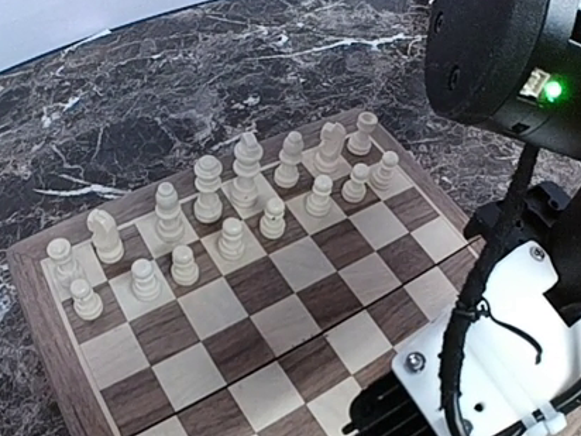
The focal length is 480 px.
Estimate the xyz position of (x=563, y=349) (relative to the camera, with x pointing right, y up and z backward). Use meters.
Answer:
(0.089, -0.041, -0.136)

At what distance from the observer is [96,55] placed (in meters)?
0.426

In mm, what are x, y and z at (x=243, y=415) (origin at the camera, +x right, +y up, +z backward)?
(-24, -100, -231)

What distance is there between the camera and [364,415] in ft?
0.451

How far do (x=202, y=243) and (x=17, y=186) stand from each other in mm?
162

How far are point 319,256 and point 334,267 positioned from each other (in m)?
0.012

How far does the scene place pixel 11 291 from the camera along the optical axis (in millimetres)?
277

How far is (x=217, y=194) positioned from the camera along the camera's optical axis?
31.5cm

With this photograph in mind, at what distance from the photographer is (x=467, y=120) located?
0.336ft

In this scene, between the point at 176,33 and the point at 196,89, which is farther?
the point at 176,33

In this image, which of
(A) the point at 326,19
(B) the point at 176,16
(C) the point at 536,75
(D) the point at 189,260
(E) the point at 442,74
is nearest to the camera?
(C) the point at 536,75

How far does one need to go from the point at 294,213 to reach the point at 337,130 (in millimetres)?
61

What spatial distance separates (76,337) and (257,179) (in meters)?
0.155

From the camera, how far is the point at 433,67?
0.402 ft

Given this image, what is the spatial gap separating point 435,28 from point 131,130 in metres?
0.300

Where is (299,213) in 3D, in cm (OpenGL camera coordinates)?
(0.6, 0.3, -31.3)

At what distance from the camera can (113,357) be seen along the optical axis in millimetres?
239

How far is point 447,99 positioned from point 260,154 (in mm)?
181

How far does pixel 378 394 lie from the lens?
0.459 ft

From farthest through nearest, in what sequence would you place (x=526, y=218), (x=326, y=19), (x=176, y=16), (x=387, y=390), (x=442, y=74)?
(x=326, y=19) → (x=176, y=16) → (x=526, y=218) → (x=387, y=390) → (x=442, y=74)

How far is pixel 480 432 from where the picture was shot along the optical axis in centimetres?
12.7

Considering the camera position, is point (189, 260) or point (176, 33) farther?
point (176, 33)
